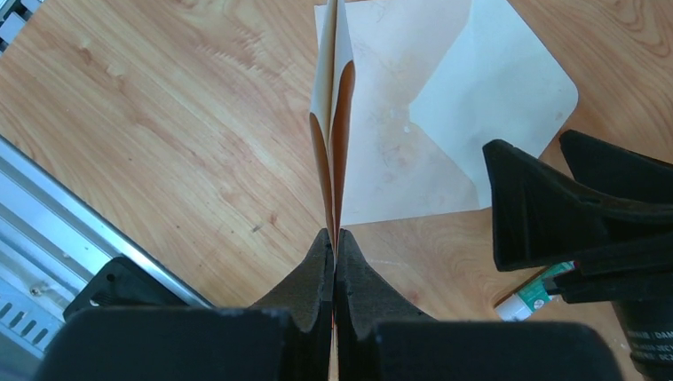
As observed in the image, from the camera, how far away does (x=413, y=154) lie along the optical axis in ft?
0.957

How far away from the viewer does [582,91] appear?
0.285m

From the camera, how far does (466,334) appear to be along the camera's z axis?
0.107 ft

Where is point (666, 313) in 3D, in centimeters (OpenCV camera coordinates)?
(15.1, 5.6, 17.2)

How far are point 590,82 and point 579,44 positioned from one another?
29 millimetres

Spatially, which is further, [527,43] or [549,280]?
[527,43]

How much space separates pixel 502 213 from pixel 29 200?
0.337 metres

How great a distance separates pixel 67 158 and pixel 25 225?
0.063 metres

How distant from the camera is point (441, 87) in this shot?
11.08 inches

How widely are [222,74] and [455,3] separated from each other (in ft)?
0.567

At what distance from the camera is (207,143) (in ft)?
0.934

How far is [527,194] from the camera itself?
213mm

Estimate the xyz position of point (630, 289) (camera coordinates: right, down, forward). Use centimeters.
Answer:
(13.8, 4.7, 17.7)

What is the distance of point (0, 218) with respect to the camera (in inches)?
11.37

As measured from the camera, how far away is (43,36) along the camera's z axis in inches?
10.46

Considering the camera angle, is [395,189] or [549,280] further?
[395,189]

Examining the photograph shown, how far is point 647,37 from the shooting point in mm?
278

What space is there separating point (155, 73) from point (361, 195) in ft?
0.571

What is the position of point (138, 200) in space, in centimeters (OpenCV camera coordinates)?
(-15.0, 0.7, 29.2)

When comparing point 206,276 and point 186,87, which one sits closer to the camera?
point 186,87

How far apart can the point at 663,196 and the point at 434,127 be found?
0.474 feet
